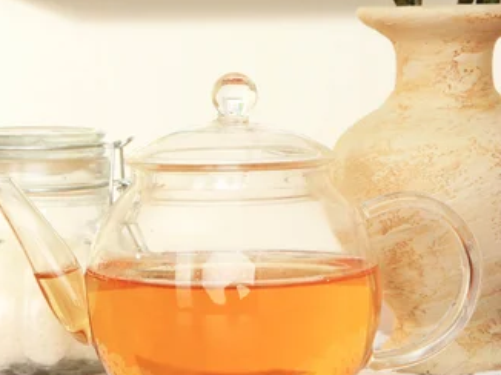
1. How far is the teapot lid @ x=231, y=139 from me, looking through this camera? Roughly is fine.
About 103 cm.
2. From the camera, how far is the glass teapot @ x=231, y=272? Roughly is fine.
About 99 cm.
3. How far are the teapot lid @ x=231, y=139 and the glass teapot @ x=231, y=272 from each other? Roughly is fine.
About 7 cm.
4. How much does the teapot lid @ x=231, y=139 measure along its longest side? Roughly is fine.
About 9 cm.
